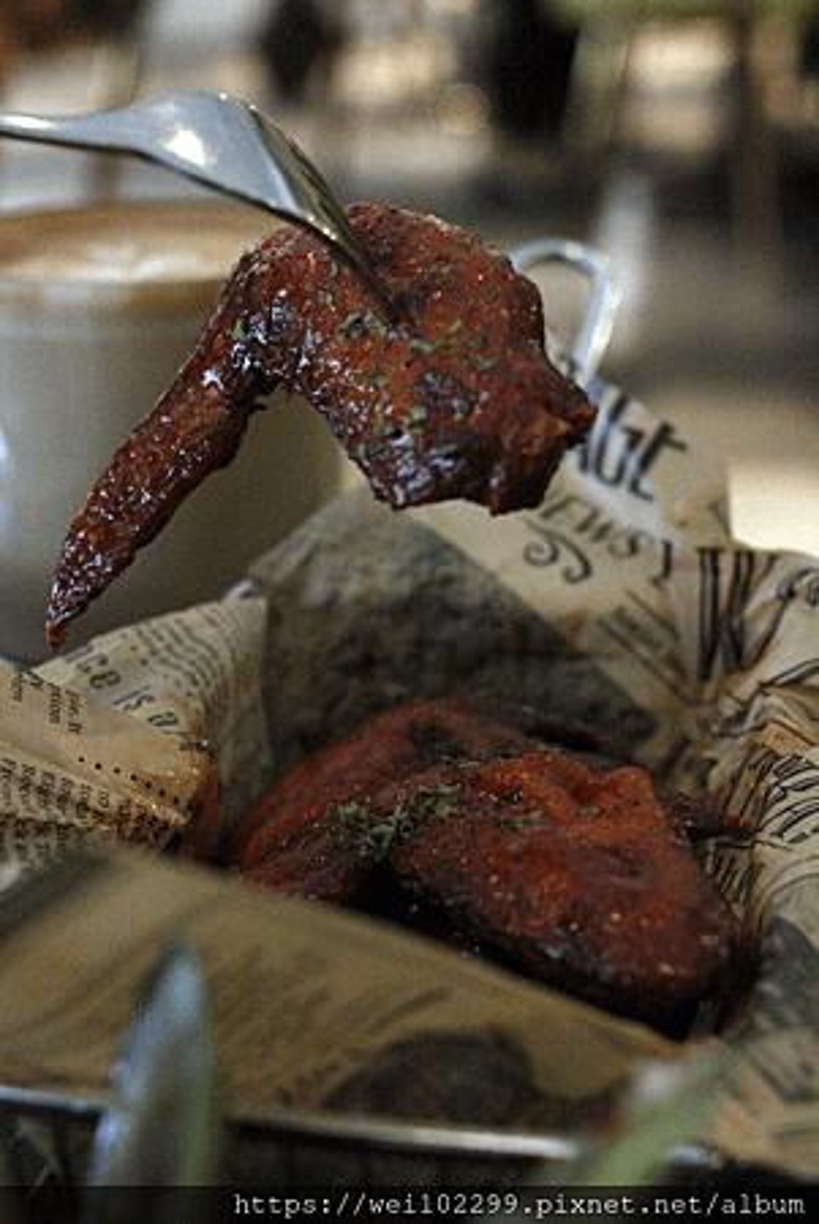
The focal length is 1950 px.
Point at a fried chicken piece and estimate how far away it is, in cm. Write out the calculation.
Pixel: (357, 374)
Edge pixels: (69, 531), (542, 319)
Apparent span = sqrt((542 - 69)^2 + (531 - 319)^2) = 518 px
Physical span: about 9.8 cm
Distance from the camera = focal length * physical span / apparent span = 1950 * 9.8 / 518 = 36.9 cm
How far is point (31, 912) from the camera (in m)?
0.316
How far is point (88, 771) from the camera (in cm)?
40.2
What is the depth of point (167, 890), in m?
0.306
